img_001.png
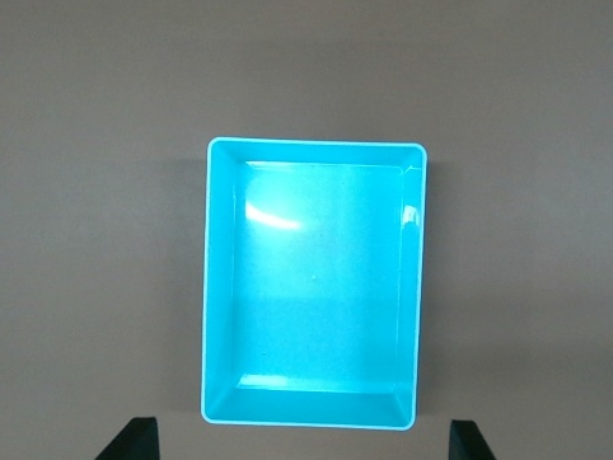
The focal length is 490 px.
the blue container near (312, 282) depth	645mm.
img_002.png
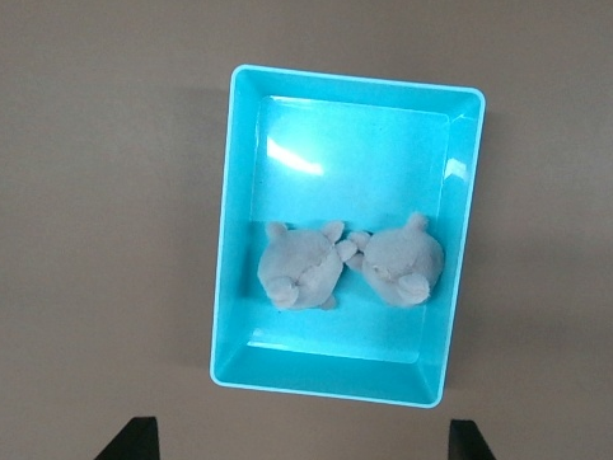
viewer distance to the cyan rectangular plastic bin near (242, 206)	551mm.
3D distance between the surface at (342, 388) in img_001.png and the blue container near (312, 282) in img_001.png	146mm.
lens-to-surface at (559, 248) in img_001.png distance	628mm.
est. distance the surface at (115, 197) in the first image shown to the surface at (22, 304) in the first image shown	189mm.
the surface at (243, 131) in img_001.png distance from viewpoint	655mm.
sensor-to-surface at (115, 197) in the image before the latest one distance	662mm.
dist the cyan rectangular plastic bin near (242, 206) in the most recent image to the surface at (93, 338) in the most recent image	261mm.
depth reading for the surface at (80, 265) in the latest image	610mm.
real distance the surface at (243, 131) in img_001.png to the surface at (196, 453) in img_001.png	431mm.
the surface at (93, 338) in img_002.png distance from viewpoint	618mm.
